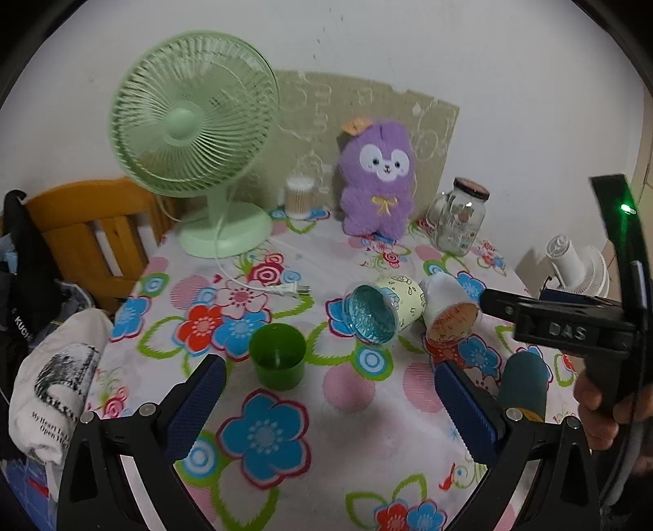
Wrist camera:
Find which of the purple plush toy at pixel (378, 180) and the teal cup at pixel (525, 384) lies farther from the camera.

the purple plush toy

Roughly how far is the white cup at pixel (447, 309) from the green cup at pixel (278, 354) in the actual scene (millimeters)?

about 188 millimeters

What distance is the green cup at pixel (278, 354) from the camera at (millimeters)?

about 249 millimeters

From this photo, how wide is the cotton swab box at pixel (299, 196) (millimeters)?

about 54 millimeters

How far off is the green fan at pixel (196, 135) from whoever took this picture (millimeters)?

about 207 millimeters

